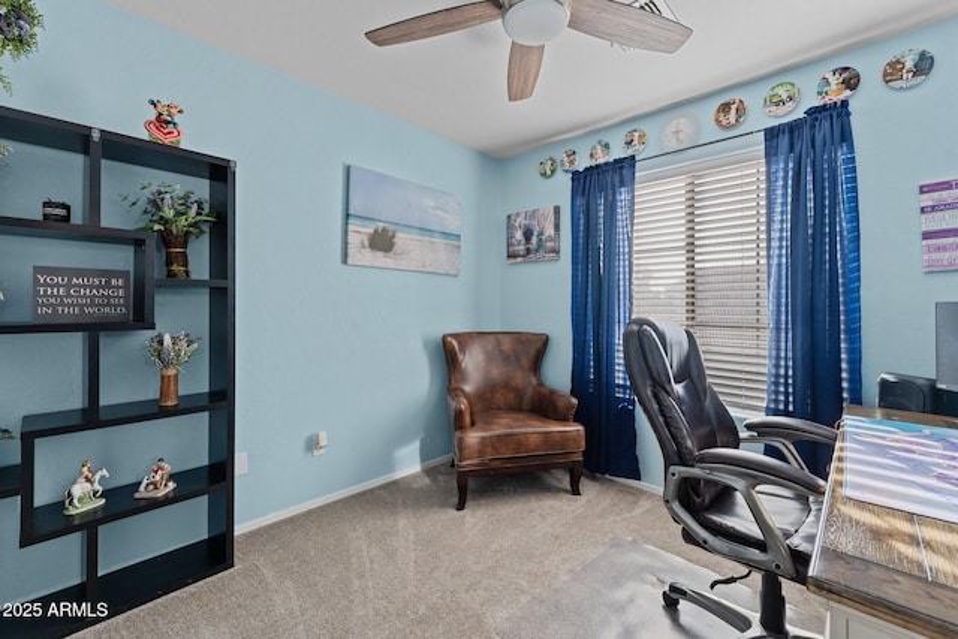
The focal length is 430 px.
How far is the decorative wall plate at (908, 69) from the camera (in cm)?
194.9
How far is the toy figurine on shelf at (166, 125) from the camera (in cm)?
182.6
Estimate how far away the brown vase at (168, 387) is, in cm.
183.5
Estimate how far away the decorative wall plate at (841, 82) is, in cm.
211.9
